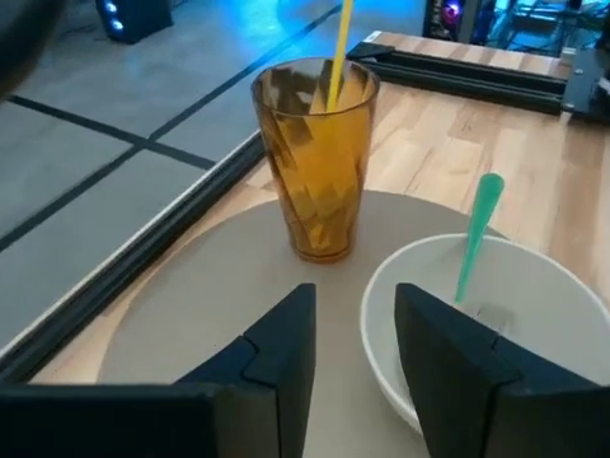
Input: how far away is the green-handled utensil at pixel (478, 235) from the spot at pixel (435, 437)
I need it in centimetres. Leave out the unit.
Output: 23.9
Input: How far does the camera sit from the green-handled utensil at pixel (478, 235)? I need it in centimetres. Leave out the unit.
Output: 29.3
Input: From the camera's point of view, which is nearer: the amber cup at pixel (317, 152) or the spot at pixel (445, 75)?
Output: amber cup at pixel (317, 152)
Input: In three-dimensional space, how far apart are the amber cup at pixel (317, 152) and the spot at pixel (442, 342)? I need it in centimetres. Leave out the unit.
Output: 22.3
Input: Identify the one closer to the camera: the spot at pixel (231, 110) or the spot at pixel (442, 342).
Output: spot at pixel (442, 342)
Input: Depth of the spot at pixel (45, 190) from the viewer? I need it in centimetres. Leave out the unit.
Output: 187.2
